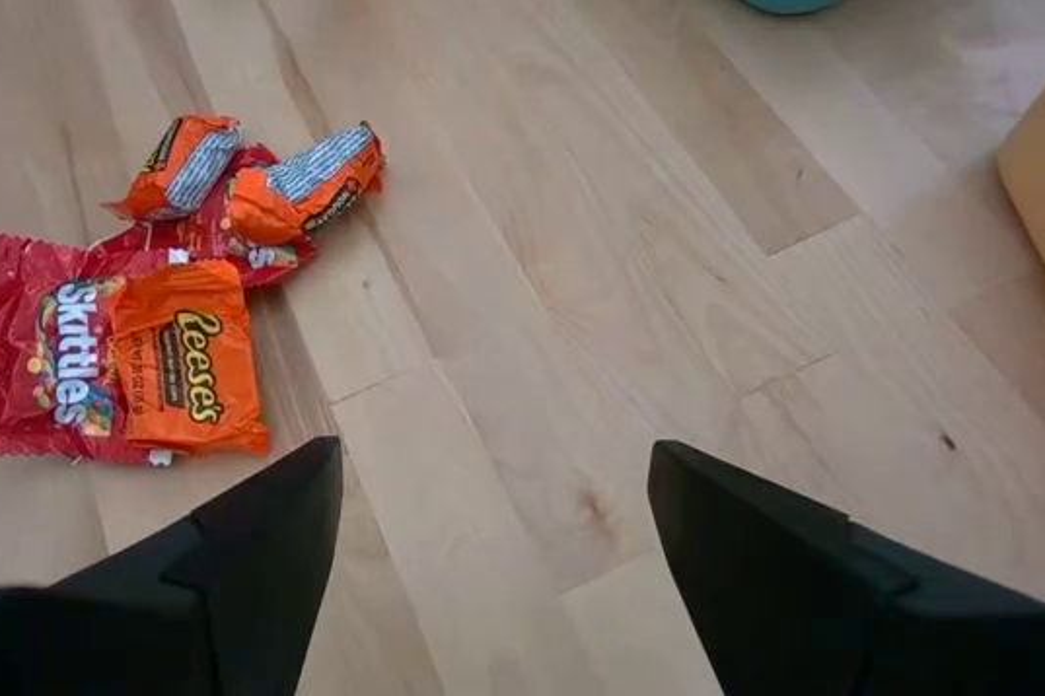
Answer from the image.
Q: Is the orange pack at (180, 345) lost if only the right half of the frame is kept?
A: Yes.
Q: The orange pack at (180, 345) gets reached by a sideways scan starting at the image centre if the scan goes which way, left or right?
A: Left.
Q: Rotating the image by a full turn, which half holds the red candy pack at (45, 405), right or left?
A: Left.
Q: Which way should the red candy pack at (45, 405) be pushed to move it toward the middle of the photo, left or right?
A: Right.
